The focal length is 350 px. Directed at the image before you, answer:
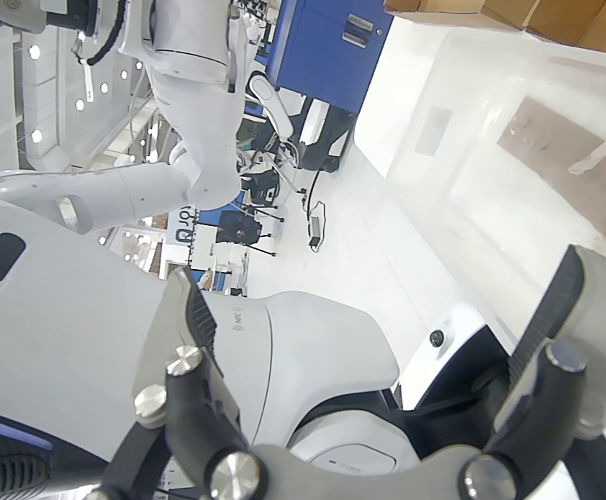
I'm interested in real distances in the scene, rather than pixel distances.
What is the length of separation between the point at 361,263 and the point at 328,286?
43.0cm

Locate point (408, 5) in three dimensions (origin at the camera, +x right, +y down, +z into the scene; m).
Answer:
(0.194, -0.449, 0.589)

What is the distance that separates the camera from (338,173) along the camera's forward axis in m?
2.691

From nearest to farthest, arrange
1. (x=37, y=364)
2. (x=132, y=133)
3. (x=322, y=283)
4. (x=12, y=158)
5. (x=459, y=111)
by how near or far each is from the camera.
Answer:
(x=37, y=364)
(x=459, y=111)
(x=322, y=283)
(x=12, y=158)
(x=132, y=133)

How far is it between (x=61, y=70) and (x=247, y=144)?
3966 mm

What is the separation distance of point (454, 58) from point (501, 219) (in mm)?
186

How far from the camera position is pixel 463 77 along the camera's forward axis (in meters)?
0.364

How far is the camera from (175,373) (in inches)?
3.32

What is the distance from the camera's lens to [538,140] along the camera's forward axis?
321 millimetres

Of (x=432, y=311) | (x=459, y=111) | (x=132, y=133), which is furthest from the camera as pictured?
(x=132, y=133)

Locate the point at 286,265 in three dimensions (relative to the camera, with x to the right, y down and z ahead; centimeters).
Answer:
(-11.4, 13.7, 337.0)

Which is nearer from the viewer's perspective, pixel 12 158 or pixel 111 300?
pixel 111 300

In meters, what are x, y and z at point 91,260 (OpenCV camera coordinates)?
(-0.221, 0.011, 0.392)

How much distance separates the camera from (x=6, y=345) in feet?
0.953

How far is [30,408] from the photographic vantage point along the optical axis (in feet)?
0.954

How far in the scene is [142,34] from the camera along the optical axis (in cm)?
35.2

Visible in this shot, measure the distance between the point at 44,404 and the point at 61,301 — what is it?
0.090 m

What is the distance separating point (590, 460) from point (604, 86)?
13.53 inches

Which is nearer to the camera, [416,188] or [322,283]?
[416,188]

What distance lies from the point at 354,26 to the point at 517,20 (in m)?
1.126

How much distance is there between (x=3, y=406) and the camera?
278 mm

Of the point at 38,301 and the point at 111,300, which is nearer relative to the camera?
the point at 38,301

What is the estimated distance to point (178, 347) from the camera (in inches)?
3.69
